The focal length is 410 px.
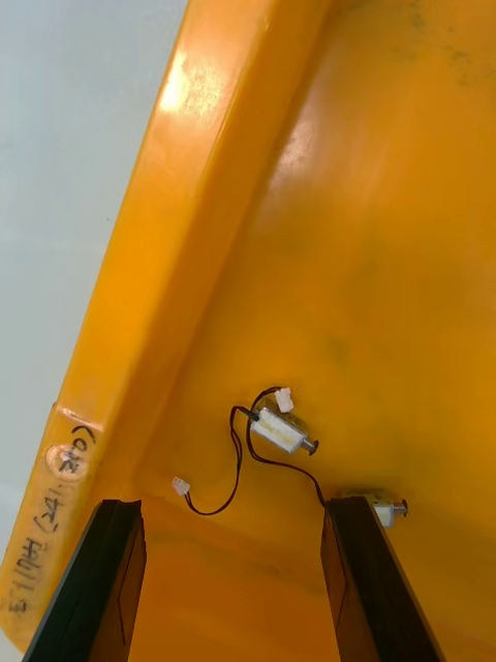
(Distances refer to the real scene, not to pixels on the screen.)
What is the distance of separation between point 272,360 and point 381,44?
114 millimetres

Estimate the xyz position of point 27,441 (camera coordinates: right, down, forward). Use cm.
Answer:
(-9.9, 5.6, 18.9)

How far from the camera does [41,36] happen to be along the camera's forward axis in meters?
0.143

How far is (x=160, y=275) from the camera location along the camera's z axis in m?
0.109

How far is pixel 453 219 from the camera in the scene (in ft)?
0.460

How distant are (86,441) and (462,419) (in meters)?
0.140

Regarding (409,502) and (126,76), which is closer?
(126,76)

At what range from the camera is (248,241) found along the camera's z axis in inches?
5.91

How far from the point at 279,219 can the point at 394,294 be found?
50mm

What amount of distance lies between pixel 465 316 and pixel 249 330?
3.16 inches

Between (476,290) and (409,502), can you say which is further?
(409,502)

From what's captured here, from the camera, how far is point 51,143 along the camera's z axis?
152mm

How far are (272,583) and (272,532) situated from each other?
0.020 m

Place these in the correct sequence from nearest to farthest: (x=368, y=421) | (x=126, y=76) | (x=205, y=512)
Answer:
(x=126, y=76)
(x=368, y=421)
(x=205, y=512)

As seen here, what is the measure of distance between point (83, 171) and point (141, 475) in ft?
0.425

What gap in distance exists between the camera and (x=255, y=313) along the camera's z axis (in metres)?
0.157

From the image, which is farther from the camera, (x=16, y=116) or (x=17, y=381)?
(x=17, y=381)

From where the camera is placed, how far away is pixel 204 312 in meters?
0.159

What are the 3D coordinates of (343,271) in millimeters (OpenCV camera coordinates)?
(39, -18, 149)

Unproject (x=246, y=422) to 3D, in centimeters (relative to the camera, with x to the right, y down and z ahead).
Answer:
(0.3, 4.2, 17.0)

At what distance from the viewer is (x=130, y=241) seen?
0.354 ft

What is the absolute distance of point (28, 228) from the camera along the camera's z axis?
16.2cm

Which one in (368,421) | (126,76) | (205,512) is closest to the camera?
(126,76)
